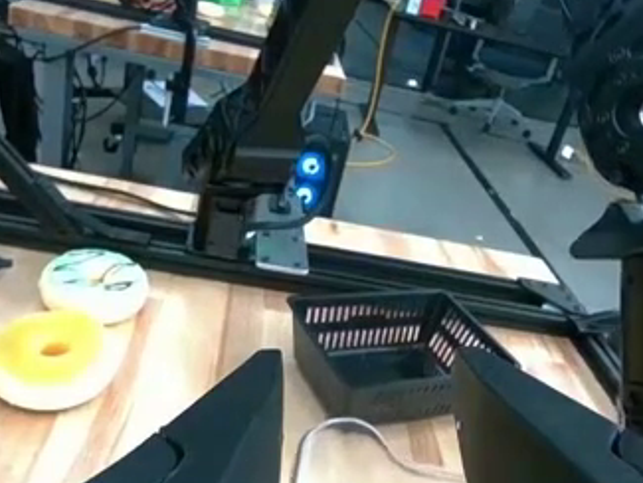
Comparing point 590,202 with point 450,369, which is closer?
point 450,369

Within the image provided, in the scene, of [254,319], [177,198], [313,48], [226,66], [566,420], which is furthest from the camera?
[226,66]

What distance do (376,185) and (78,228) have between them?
2.902 m

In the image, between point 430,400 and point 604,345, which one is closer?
point 430,400

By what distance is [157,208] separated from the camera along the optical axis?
27.02 inches

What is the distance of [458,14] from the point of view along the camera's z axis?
4034 millimetres

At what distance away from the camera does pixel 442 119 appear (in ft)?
16.397

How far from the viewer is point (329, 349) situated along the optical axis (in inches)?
20.83

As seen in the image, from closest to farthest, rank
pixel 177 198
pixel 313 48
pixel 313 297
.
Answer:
1. pixel 313 48
2. pixel 313 297
3. pixel 177 198

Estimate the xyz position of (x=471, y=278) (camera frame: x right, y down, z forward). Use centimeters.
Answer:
(15.8, 3.9, 67.6)

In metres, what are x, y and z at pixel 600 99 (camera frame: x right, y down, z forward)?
(0.099, -0.050, 0.230)

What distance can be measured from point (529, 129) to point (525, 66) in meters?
0.475

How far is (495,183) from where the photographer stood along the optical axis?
3.856 m

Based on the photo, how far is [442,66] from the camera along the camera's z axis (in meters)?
4.810

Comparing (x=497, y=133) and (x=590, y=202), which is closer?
(x=590, y=202)

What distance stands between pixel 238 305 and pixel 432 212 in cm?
270.5

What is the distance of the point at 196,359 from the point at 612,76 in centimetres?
35.9

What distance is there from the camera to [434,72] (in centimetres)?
483.4

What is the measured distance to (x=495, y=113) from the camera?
4.932m

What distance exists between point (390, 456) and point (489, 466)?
0.374 m

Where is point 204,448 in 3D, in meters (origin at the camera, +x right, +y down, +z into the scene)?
(-0.013, 0.023, 0.071)

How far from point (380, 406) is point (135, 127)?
8.513 feet

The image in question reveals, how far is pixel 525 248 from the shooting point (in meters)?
3.077
